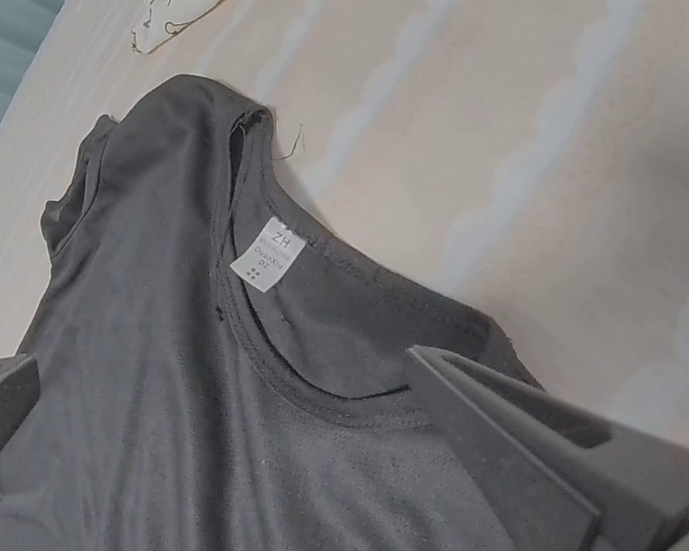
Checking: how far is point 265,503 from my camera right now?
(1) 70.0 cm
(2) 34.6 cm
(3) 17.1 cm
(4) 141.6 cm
(3)
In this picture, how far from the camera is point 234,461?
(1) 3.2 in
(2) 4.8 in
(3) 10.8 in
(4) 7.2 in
(4)
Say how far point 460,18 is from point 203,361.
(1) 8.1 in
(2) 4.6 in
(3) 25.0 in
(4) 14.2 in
(1)
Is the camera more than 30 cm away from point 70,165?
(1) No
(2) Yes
(2)
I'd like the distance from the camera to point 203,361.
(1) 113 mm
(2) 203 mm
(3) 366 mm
(2)
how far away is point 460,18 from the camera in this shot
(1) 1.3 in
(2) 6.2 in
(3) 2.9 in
(2)
